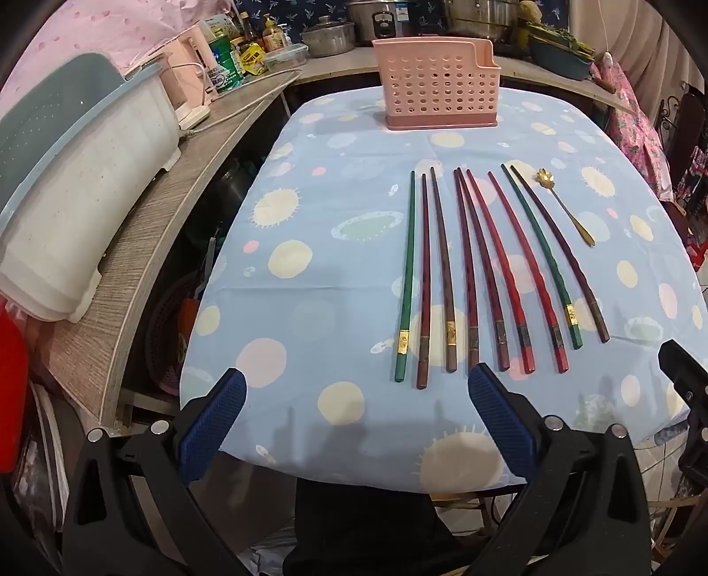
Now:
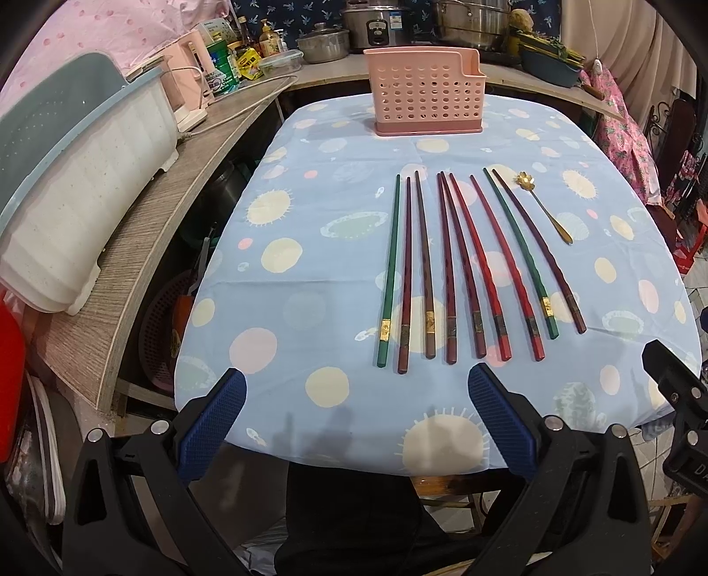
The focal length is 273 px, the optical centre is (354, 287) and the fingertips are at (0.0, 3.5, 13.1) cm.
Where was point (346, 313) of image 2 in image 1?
[359, 323]
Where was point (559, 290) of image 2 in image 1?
[582, 296]
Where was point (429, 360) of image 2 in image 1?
[450, 374]
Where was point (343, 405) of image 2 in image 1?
[358, 423]
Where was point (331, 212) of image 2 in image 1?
[341, 211]
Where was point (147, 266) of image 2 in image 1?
[148, 273]
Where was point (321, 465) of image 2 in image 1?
[332, 482]
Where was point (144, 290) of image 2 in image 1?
[146, 298]
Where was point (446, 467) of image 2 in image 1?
[466, 486]
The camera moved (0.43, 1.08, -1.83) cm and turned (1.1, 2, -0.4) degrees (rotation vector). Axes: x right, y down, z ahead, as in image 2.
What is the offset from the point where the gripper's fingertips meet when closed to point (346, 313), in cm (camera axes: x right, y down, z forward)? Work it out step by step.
Match in image 1: (359, 323)
Lens distortion: small
With the camera's turn undone = (359, 323) rotated by (-1.1, -2, 0.4) degrees = (349, 328)
Disparity in y = 328 - 313 = 15 px
Pixels from centre = 328 - 287 = 41 px
Depth = (focal length * move down - pixels from centre * move ahead) / disparity = (273 * 1.08 - 41 * (-1.83)) / 15 = (294.84 - (-75.03)) / 15 = 369.87 / 15 = 24.7 cm
Right of the camera = (x - centre x) * depth / focal length = (346 - 354) * 24.7 / 273 = -0.7 cm
Down from the camera = (y - centre y) * depth / focal length = (313 - 287) * 24.7 / 273 = 2.4 cm
From the fingertips = (right, down, depth) - fingertips = (-0.7, 2.4, 24.7) - (0.0, 3.5, 13.1) = (-0.7, -1.1, 11.6) cm
If I closed now, would that point be between the fingertips? no
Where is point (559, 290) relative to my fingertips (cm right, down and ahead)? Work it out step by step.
Match in image 1: (582, 296)
Lens distortion: too large to triangulate
Estimated depth ~ 21.3 cm
Right of the camera ~ 20.2 cm
Down from the camera ~ 0.3 cm
From the fingertips = (right, down, depth) - fingertips = (20.2, 0.3, 21.3) - (0.0, 3.5, 13.1) = (20.2, -3.2, 8.2) cm
If I closed now, would that point be between the fingertips? no
